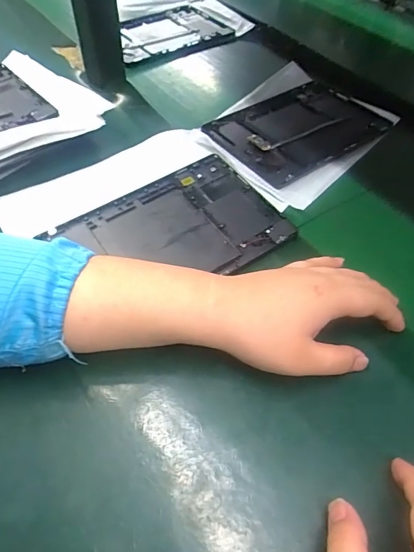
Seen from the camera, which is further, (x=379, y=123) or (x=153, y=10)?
(x=153, y=10)

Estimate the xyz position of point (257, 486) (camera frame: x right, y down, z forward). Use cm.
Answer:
(3.7, 15.3, 29.2)

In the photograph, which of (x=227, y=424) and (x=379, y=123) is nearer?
(x=227, y=424)

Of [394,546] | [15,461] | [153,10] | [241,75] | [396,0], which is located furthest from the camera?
[396,0]

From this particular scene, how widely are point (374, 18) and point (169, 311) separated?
36.72 inches

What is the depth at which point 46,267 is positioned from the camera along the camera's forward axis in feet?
0.99

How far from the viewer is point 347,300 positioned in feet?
1.04

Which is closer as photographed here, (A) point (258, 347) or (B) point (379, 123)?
(A) point (258, 347)

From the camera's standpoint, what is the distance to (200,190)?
1.525 ft

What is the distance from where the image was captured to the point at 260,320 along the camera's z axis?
298 mm

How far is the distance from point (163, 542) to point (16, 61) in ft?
2.00

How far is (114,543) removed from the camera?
0.881 feet

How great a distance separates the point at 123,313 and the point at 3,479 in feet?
0.48

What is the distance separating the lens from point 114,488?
28.8 cm

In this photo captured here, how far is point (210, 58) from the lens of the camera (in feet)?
2.35

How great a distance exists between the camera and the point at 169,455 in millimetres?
301

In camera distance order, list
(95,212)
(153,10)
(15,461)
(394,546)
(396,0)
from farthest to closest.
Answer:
(396,0) → (153,10) → (95,212) → (15,461) → (394,546)

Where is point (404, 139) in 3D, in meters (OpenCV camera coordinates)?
(0.315, -0.218, 0.639)

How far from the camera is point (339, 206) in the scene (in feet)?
1.57

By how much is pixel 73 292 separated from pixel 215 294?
0.11m

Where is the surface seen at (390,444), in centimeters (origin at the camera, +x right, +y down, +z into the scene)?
(13.8, 12.7, 30.3)

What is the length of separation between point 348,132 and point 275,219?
23.0 cm

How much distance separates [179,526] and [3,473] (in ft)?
0.44
